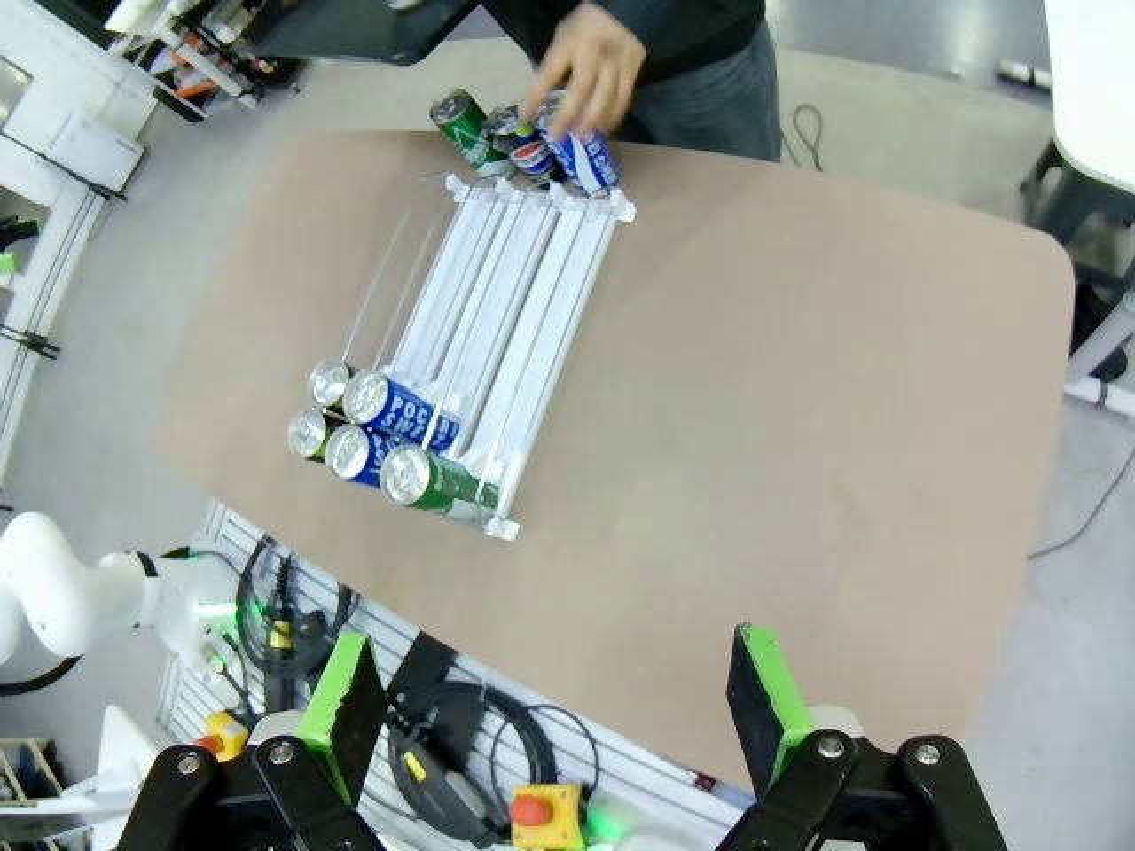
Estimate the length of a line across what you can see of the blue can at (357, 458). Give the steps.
True span ~ 4.8 cm
Endpoints: (349, 481), (367, 431)
Span in pixels = sqrt((367 - 349)**2 + (481 - 431)**2) = 53 px
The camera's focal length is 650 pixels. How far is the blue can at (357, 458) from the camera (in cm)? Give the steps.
Depth = focal length * true span / span in pixels = 650 * 4.8 / 53 = 58.9 cm
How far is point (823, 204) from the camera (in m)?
0.59
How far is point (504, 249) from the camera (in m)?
0.72
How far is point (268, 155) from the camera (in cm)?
247.4
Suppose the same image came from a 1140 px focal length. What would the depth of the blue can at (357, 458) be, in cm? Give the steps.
Depth = focal length * true span / span in pixels = 1140 * 4.8 / 53 = 103.2 cm
